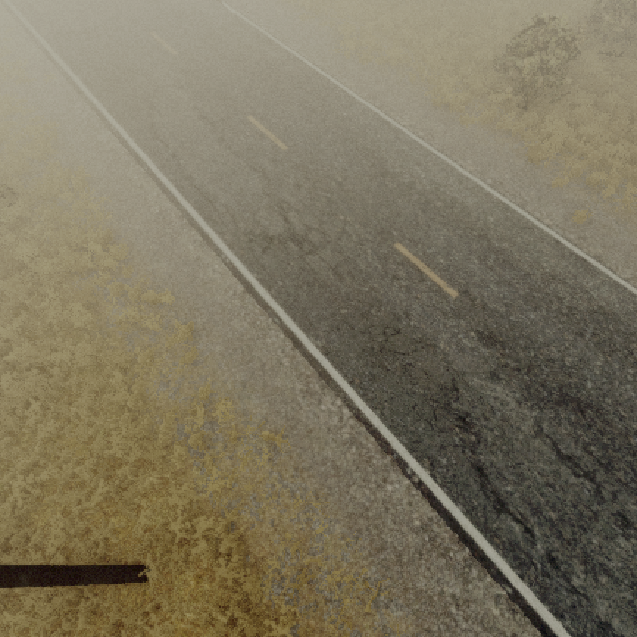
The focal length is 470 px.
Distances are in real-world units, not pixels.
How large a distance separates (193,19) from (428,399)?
61.8ft

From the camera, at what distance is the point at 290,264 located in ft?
41.2

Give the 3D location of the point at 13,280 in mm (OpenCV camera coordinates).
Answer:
(-7900, -998, 12629)

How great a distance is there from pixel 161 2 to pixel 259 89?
840 cm

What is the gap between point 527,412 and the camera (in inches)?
390

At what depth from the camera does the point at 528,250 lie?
1230cm

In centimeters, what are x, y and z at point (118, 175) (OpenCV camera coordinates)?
(-632, -454, 1523)

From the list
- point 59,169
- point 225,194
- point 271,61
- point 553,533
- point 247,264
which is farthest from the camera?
point 271,61

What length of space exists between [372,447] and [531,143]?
11.3 metres

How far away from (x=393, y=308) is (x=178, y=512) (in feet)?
21.3

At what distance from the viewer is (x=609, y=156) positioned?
14.3 m

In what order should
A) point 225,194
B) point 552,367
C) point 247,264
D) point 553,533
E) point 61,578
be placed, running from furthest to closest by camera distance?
point 225,194, point 247,264, point 552,367, point 553,533, point 61,578

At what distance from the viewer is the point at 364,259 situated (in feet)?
40.7

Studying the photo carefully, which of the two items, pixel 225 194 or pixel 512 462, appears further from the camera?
pixel 225 194

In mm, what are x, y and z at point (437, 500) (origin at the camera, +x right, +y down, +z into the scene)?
(2378, 3607, 9247)

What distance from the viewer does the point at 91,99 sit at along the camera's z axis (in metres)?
17.3

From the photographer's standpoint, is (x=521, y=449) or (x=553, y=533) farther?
(x=521, y=449)

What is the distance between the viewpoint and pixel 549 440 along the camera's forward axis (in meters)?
9.57

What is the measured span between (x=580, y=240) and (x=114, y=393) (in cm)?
1253

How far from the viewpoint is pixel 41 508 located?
397 inches

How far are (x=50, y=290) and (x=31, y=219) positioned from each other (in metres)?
3.64

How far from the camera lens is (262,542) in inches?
364

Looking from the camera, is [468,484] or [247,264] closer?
[468,484]
